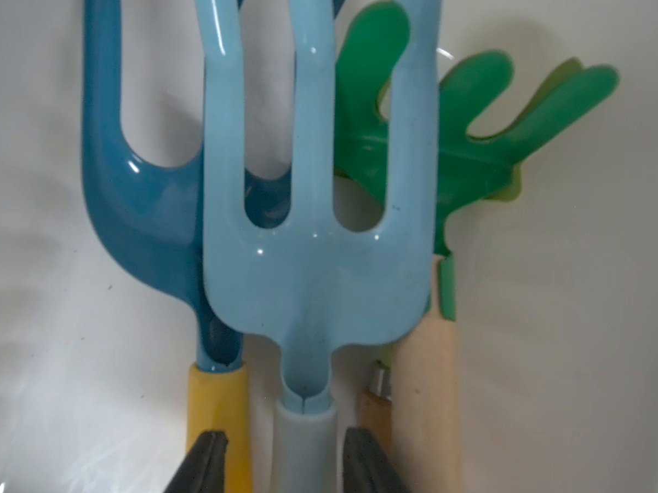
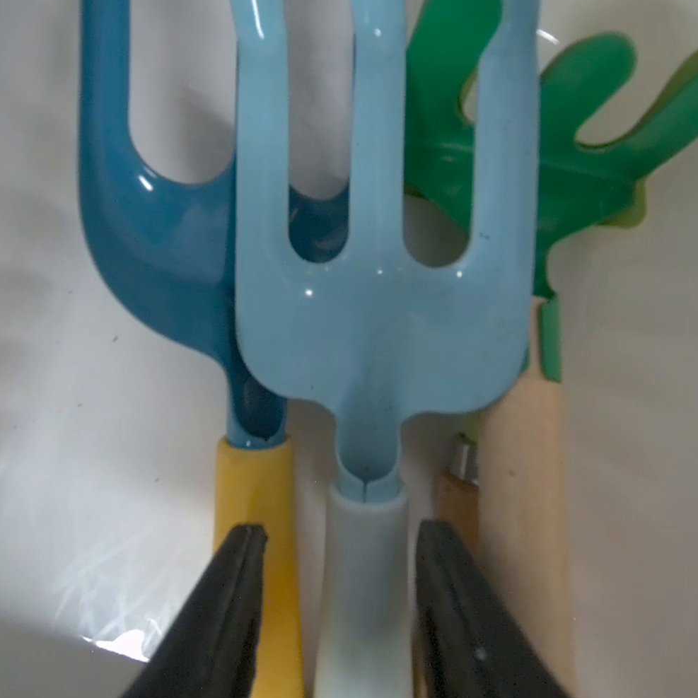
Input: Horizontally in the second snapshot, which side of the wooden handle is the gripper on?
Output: Left
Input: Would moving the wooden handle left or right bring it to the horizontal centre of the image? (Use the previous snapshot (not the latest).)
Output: Left
